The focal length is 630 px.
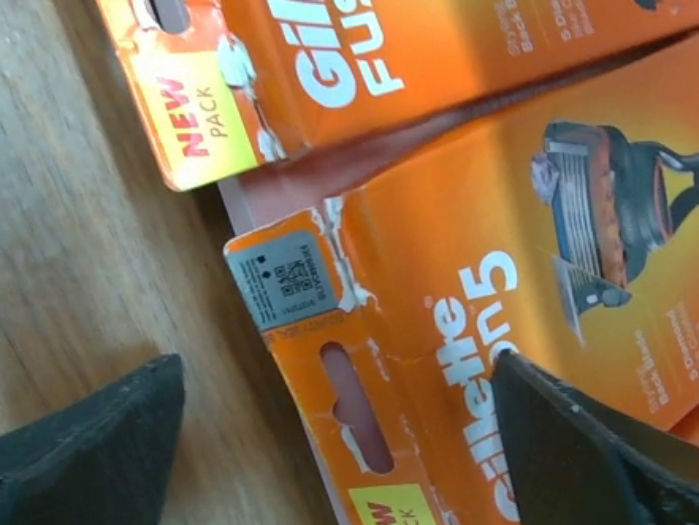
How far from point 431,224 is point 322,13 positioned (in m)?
0.05

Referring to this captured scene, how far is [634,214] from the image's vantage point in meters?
0.17

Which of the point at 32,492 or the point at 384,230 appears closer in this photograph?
the point at 32,492

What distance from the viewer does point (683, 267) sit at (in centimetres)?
17.5

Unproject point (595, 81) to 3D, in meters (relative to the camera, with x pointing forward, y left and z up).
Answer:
(0.160, -0.062, 0.046)

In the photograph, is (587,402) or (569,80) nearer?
(587,402)

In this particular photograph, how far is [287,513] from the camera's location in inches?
6.88

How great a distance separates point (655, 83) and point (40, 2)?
159 mm

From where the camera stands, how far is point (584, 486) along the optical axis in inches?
3.67

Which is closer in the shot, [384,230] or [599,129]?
[384,230]

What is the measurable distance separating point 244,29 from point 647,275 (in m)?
0.12

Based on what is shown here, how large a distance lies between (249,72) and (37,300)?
0.07 meters

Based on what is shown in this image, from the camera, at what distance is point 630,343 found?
0.16 meters

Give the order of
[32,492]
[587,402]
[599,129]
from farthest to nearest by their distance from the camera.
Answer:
[599,129] > [587,402] > [32,492]

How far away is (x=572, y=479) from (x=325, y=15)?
101 mm

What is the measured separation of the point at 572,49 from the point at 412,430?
0.10 meters

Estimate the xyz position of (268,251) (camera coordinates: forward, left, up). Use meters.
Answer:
(0.134, 0.017, 0.002)

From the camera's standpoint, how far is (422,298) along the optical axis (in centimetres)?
13.4

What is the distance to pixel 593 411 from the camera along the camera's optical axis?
104mm

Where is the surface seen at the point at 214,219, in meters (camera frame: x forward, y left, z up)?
(0.169, 0.037, 0.011)

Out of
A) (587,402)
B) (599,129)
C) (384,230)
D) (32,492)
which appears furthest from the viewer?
(599,129)

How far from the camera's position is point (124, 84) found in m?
0.16

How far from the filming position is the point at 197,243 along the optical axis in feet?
0.55
